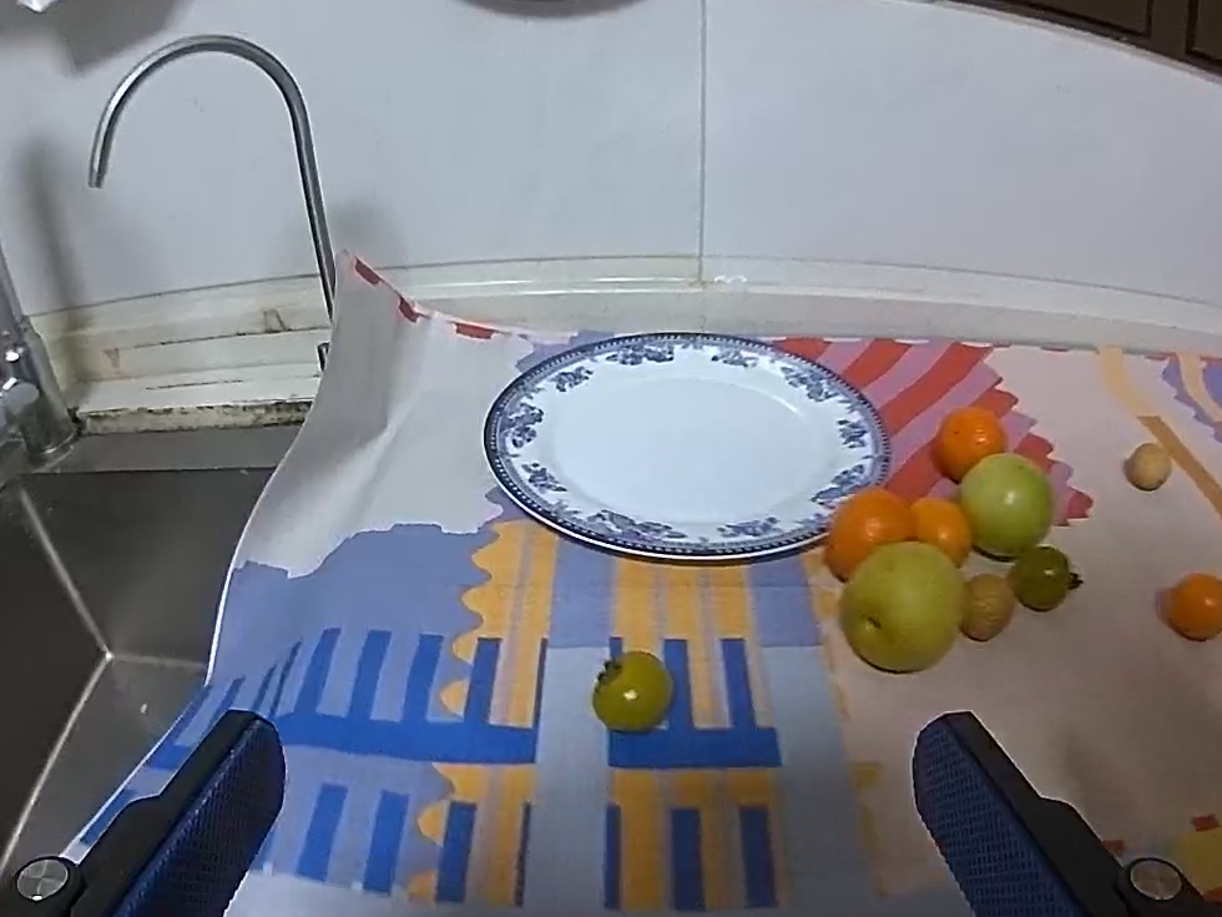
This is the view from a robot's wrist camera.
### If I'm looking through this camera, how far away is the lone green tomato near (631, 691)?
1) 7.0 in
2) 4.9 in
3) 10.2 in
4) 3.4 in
3

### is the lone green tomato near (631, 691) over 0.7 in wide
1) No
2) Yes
2

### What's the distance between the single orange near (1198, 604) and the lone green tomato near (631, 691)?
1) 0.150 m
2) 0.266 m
2

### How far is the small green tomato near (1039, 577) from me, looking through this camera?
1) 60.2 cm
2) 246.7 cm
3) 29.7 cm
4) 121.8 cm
3

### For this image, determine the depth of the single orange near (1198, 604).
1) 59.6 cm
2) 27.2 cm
2

